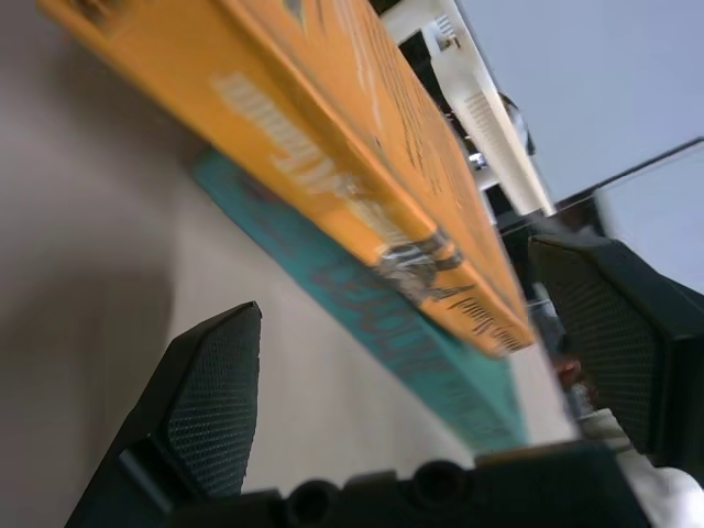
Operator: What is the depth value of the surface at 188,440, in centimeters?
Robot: 6.7 cm.
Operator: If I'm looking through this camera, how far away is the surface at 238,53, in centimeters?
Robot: 7.0 cm.
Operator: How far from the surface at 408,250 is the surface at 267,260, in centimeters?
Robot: 5.9 cm.
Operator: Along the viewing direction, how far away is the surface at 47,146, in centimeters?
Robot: 9.2 cm.
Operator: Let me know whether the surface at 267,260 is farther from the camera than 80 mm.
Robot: Yes.
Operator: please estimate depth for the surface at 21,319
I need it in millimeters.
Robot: 79 mm.
